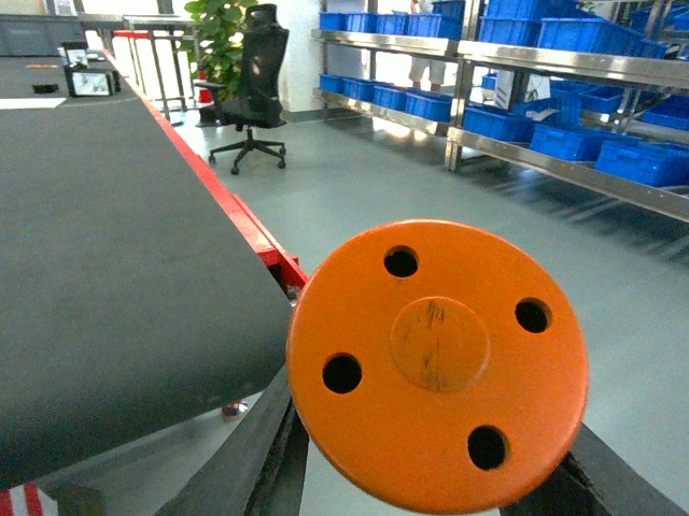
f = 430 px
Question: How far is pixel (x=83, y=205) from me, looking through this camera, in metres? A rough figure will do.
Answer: About 0.71 metres from the camera.

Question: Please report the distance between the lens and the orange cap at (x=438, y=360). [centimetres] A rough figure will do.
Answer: Roughly 6 centimetres.

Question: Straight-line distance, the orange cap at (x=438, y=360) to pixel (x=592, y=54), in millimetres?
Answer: Roughly 2668 millimetres in a straight line.

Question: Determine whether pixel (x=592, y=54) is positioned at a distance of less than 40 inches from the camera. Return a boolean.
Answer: false

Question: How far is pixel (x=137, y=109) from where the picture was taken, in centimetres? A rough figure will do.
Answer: It's 132 centimetres away.

